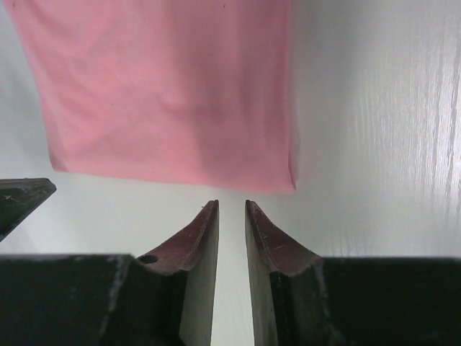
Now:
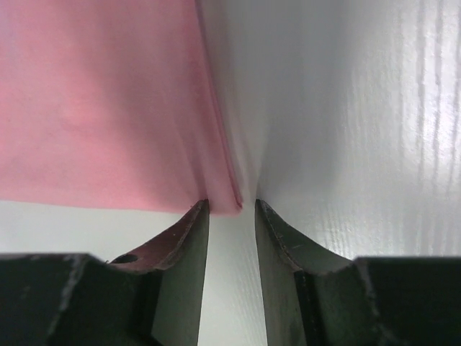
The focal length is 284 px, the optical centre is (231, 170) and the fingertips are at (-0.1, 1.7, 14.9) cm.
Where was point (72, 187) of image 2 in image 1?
[153, 162]
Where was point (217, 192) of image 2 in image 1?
[275, 172]
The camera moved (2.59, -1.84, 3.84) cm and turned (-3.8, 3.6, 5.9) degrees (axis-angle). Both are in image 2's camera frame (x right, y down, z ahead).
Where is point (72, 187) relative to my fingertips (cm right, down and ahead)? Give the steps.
Match in image 1: (153, 162)
Lens distortion: small
Corrected for the turn = (153, 162) rotated by (3.8, -3.6, -5.9) degrees = (132, 152)
Parallax in x = 132 - 72 = 60 px
Pixels from centre = 132 - 231 = -99 px
Depth = (focal length * move right - pixels from centre * move ahead) / parallax = (284 * 2.59 - (-99) * 3.84) / 60 = (735.56 - (-380.16)) / 60 = 1115.72 / 60 = 18.6 cm
Right of the camera = (x - centre x) * depth / focal length = (72 - 231) * 18.6 / 284 = -10.4 cm
Down from the camera = (y - centre y) * depth / focal length = (187 - 170) * 18.6 / 284 = 1.1 cm
Offset = (right, down, depth) - fingertips = (-10.4, 1.1, 18.6) - (-0.1, 1.7, 14.9) = (-10.3, -0.6, 3.7) cm
Is that point where the fingertips would close? no
